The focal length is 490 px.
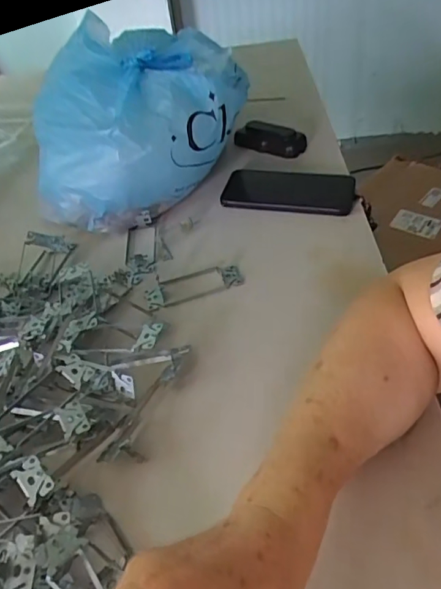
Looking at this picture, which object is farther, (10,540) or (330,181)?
(330,181)

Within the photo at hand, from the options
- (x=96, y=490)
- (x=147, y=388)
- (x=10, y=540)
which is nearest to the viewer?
(x=10, y=540)

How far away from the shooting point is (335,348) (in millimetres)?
359

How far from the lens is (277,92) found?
117.6 centimetres

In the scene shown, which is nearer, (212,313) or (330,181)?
(212,313)

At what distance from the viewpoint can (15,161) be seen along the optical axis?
2.380 feet

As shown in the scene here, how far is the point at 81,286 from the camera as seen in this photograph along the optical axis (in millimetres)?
511

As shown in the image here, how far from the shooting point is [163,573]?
0.23 m

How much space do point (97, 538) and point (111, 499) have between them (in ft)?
0.10

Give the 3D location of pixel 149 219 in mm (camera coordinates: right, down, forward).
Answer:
(-91, -94, 620)

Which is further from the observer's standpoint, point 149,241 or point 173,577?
point 149,241

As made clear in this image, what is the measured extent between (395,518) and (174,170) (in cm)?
42.7

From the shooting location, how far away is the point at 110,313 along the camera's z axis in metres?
0.51

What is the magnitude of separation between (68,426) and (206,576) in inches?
8.11

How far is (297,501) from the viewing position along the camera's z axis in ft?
0.91

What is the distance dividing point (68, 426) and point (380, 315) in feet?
0.86

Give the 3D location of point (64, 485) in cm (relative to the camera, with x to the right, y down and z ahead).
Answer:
(-12.3, 15.0, 38.6)

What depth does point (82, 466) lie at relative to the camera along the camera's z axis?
392mm

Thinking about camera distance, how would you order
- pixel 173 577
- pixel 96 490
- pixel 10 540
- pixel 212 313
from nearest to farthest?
pixel 173 577 → pixel 10 540 → pixel 96 490 → pixel 212 313

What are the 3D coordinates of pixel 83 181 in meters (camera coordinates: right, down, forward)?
(-0.161, -0.133, 0.574)

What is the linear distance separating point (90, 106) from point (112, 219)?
13.6 centimetres

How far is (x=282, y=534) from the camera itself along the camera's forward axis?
26.1 cm

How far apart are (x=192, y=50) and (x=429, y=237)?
728 mm
